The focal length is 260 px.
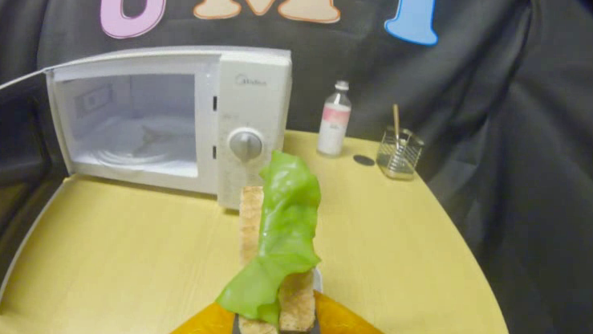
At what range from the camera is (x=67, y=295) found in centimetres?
17.8

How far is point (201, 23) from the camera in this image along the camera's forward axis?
543 millimetres

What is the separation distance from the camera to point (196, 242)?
31.7 centimetres

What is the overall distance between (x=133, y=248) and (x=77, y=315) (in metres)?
0.137

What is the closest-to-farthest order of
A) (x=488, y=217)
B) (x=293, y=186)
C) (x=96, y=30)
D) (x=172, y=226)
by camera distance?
1. (x=293, y=186)
2. (x=172, y=226)
3. (x=96, y=30)
4. (x=488, y=217)

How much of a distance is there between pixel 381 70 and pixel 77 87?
0.692m

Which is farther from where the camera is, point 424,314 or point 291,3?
point 291,3

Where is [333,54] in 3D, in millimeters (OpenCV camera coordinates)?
(101, -329, 606)

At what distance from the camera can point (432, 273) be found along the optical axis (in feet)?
1.090

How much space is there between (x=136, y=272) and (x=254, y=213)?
0.777 feet

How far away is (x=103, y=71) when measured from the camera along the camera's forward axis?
0.881 ft

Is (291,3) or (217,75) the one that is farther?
(291,3)

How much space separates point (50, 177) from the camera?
0.973 feet

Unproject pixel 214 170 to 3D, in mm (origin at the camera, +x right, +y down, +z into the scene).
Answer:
(-123, 5, 376)

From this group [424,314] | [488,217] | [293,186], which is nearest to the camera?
[293,186]

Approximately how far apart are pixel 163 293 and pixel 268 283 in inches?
8.91

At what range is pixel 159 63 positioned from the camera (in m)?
0.276

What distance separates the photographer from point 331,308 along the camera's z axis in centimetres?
10.6

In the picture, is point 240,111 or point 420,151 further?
point 420,151

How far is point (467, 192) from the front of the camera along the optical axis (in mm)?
802

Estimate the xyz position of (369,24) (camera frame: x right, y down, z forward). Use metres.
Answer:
(0.197, -0.419, 0.554)

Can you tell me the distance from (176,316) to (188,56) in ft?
1.147

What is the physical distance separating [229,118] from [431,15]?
65.5 centimetres
